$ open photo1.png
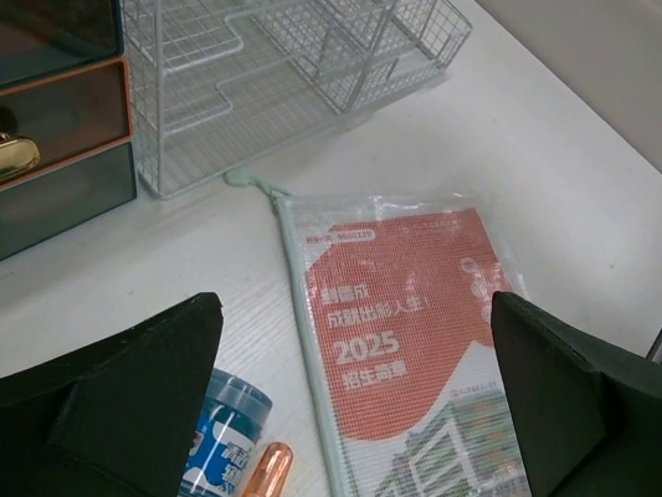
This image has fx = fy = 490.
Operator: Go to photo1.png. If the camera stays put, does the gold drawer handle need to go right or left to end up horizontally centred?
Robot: Right
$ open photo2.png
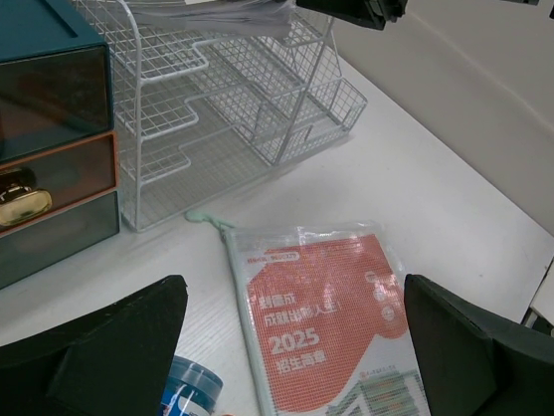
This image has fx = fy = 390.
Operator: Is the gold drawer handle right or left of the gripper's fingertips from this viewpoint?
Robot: Left
